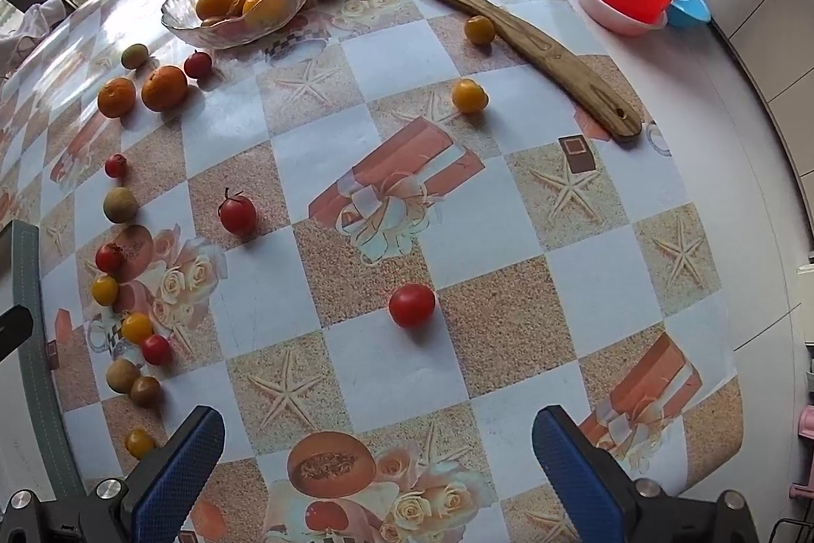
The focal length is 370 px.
Operator: Suppose you tipped the photo onto its side so its top edge faced right. Which of the long wooden shoehorn or the red tomato at <410, 302> would sit nearer the right edge?
Robot: The long wooden shoehorn
Operator: With col = 1 - int(2 * x / width), which index would the long wooden shoehorn get, column 1 or column 0?
Robot: Column 0
